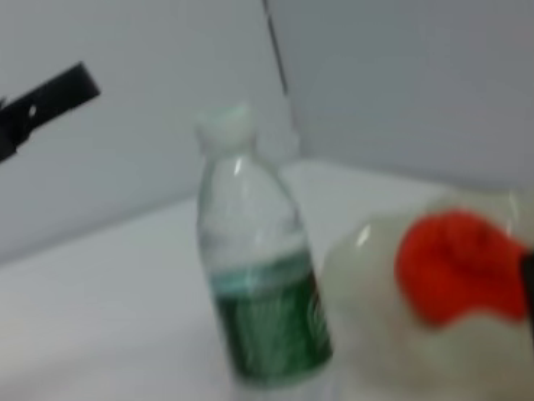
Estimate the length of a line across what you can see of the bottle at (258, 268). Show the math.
Actual size ≈ 5.6 cm
Edge pixels: (208, 280), (309, 256)
Size in pixels = √((309 − 208)² + (280 − 256)²) = 104 px
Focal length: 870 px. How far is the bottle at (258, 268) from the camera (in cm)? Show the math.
Distance from the camera = focal length × actual size ÷ size in pixels = 870 × 5.6 ÷ 104 = 46.8 cm
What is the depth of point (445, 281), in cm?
52.1
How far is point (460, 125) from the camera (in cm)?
80.0
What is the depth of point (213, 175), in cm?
46.8
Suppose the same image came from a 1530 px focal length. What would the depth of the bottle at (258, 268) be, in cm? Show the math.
Distance from the camera = focal length × actual size ÷ size in pixels = 1530 × 5.6 ÷ 104 = 82.4 cm
